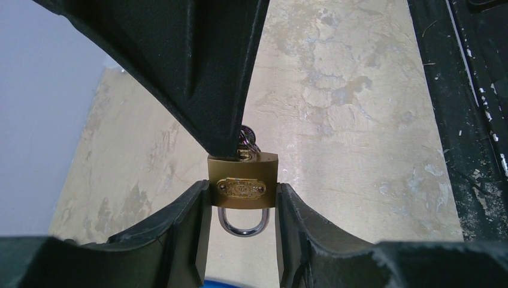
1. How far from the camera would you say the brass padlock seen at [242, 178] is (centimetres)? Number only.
13
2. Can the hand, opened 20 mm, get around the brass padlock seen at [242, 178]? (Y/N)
N.
